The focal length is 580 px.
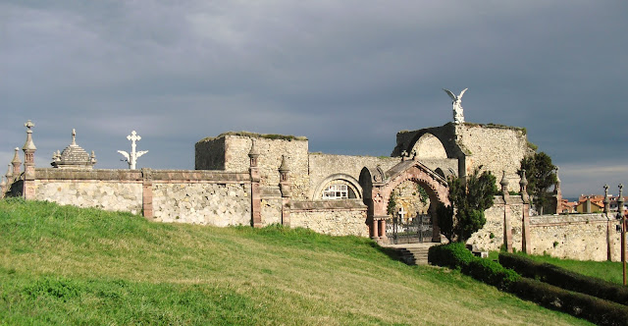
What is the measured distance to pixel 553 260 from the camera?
30156 millimetres

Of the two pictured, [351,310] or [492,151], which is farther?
[492,151]

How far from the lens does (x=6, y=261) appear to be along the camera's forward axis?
11.6 metres

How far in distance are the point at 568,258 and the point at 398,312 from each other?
72.7 ft

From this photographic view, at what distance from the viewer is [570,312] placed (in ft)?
65.4

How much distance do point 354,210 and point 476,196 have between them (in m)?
5.41

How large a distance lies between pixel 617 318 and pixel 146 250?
14.6 metres

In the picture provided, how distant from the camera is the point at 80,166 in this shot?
28281 mm

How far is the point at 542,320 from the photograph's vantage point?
17.8 metres

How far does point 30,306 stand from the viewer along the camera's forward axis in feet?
28.5

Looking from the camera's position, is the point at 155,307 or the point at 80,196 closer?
the point at 155,307

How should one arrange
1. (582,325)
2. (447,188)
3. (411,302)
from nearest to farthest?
(411,302)
(582,325)
(447,188)

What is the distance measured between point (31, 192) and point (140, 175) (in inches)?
156

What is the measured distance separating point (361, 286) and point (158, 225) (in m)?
7.42

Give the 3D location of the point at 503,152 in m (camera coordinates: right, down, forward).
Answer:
(14.12, -0.77, 42.78)

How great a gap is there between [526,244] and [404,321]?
66.2ft

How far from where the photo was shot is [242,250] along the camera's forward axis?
1811cm

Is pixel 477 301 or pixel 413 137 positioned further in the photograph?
pixel 413 137

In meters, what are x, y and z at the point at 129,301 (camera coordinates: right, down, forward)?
(-3.09, 2.32, 9.60)

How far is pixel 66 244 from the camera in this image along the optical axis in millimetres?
14156

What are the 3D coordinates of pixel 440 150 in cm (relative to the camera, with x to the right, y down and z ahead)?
(965, -94, 4406)

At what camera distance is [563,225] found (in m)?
31.9

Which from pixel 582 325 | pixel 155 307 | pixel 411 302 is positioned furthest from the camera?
pixel 582 325
